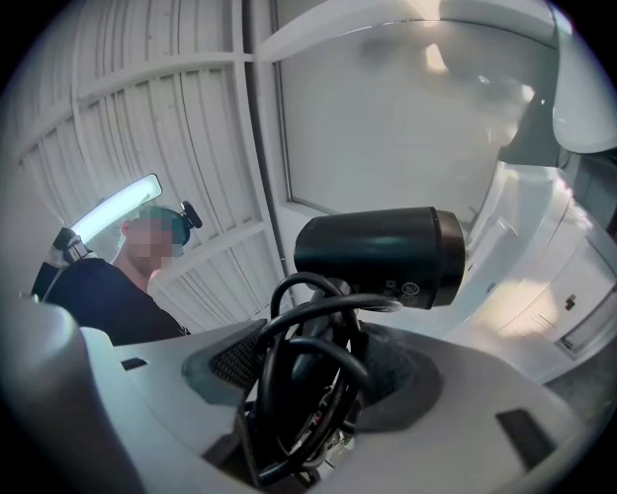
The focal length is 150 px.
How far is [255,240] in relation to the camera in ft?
6.105

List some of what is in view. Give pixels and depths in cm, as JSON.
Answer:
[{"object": "dryer", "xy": [376, 254], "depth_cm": 9.9}]

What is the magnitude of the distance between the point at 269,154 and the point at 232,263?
4.346 feet

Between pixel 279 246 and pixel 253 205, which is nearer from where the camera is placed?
pixel 253 205

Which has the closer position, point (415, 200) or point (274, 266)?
point (415, 200)

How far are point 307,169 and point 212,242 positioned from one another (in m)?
1.248

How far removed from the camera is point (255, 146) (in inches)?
53.06

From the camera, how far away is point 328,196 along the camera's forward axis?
1.296 metres

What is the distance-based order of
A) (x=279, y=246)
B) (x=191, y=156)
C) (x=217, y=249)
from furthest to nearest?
(x=279, y=246), (x=217, y=249), (x=191, y=156)

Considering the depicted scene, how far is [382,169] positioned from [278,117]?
1.128 metres

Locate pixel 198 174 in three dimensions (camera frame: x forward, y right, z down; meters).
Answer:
(1.145, -1.044, -0.682)

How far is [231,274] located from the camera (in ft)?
5.890

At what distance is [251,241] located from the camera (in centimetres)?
182.4

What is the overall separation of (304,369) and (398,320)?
55.89 inches

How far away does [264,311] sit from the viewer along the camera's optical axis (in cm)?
251.2

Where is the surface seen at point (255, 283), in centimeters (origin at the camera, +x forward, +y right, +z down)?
(213.4, -78.8, 53.9)

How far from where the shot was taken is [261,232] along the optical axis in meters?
1.870

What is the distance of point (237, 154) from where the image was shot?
1.313m
